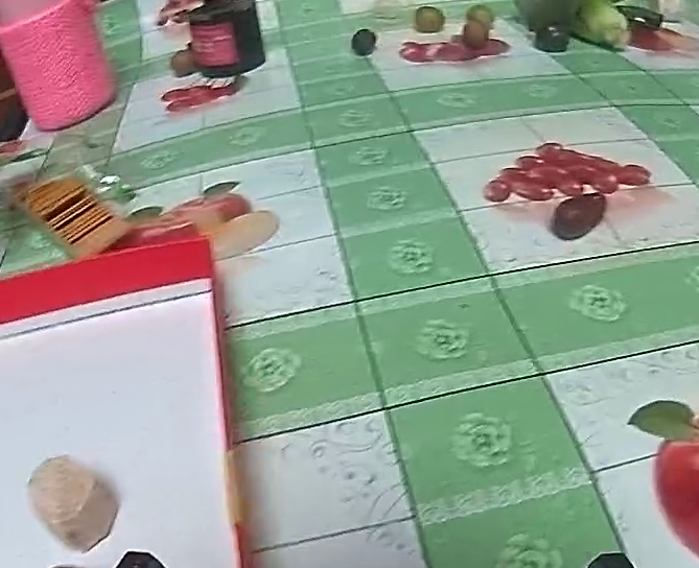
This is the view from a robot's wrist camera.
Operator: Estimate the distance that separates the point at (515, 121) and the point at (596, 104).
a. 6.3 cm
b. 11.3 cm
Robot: a
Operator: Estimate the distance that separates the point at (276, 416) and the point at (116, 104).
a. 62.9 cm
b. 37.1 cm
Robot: b
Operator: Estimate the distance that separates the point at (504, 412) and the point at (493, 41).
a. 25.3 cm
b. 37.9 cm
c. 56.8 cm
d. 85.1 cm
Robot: b
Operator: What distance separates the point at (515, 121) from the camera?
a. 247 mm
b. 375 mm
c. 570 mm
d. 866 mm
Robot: b
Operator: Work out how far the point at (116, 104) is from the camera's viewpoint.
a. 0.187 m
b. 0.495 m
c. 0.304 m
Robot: b
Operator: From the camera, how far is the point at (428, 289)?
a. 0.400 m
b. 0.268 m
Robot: b
